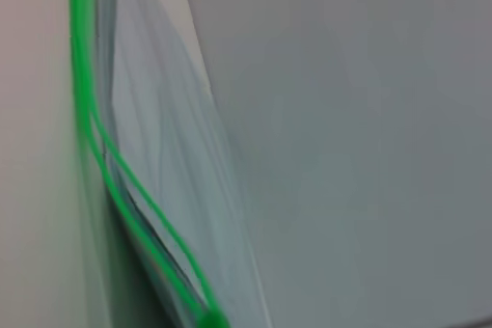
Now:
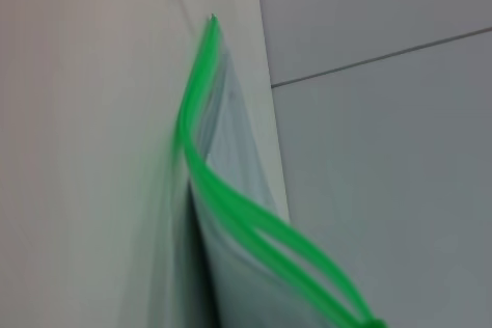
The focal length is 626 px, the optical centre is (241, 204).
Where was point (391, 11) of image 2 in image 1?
out of view
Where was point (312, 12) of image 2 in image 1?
out of view
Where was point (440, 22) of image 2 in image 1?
out of view
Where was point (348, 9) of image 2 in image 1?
out of view
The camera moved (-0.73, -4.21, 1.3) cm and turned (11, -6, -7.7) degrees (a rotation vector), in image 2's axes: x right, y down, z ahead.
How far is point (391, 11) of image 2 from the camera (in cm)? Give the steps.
In image 1: out of view, so can't triangulate
Depth ≈ 52.9 cm
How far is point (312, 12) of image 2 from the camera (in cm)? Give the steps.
In image 1: out of view, so can't triangulate
Depth ≈ 55.3 cm
